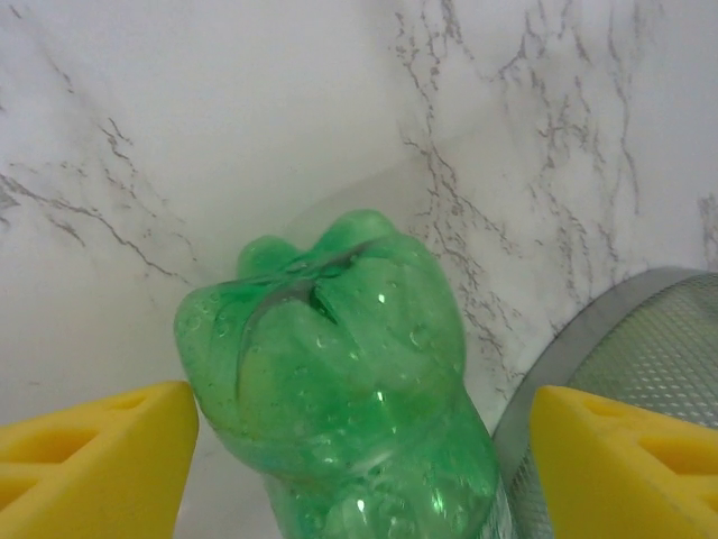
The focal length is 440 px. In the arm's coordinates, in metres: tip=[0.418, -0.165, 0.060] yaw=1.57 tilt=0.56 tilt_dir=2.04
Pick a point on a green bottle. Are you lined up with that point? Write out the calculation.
Green bottle: pixel (325, 358)
Spot straight below the gripper: (361, 404)
Error right in the picture ≈ -0.010 m
Error up in the picture ≈ 0.015 m
Picture right, in the arm's axes = (cos(yaw), sin(yaw)) = (cos(1.57), sin(1.57)) = (0.001, 1.000)
Picture up, in the arm's axes = (-sin(yaw), cos(yaw)) = (-1.000, 0.001)
Move = error right × picture right + error up × picture up = -0.010 × (0.001, 1.000) + 0.015 × (-1.000, 0.001) = (-0.015, -0.010) m
Target = tip + move = (0.418, -0.165) + (-0.015, -0.010) = (0.403, -0.175) m
Length of the move = √((-0.015)² + (-0.010)²) = 0.018 m
Lined up (within 0.02 m)? 0.018 < 0.02, so yes
